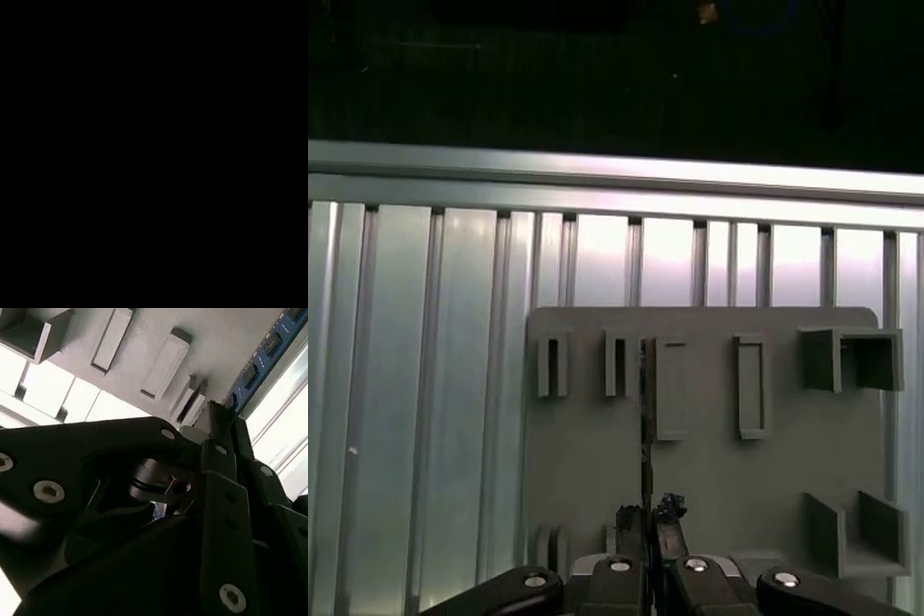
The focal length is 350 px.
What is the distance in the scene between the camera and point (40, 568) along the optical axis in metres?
0.075

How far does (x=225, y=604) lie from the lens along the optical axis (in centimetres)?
6.5

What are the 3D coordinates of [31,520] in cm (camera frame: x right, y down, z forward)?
(-2.4, 1.1, 7.2)

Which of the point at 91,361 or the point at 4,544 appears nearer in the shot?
the point at 4,544

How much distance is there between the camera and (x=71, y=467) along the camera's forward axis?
0.087 meters

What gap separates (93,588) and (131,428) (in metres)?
0.057

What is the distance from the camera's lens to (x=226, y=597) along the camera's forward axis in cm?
6.6

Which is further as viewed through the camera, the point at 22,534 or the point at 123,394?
the point at 123,394

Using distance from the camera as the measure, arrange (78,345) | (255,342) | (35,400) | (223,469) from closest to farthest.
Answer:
1. (223,469)
2. (255,342)
3. (78,345)
4. (35,400)

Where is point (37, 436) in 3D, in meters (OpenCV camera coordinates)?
(-0.029, -0.006, 0.092)

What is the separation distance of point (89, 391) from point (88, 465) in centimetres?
23.4

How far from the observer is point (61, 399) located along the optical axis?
12.70 inches

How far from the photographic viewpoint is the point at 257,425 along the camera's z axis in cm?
30.3

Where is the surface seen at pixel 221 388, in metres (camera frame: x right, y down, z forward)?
(0.056, -0.061, 0.284)

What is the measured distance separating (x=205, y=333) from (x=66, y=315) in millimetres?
104

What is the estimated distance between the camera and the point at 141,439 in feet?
0.355

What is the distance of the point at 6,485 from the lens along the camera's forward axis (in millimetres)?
76

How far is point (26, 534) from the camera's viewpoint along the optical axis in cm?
7.5

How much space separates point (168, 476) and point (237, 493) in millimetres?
27

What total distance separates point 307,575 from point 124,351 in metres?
0.239

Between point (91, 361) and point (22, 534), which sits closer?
point (22, 534)

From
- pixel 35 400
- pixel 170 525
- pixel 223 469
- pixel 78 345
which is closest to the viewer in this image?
pixel 170 525
